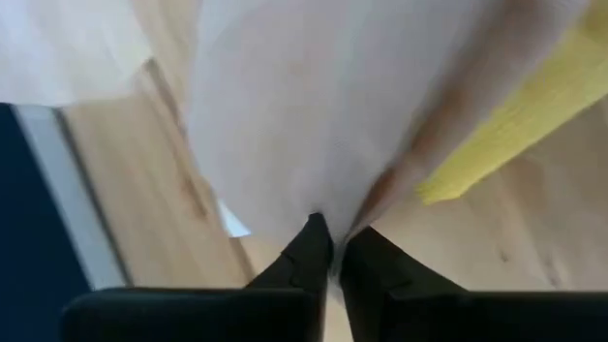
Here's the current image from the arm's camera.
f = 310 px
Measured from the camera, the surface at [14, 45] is 9.5 inches away.
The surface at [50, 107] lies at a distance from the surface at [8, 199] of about 2.9 inches.
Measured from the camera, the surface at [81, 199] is 9.0 inches away.
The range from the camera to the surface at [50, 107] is 9.0 inches.
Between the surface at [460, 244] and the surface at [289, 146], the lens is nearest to the surface at [460, 244].
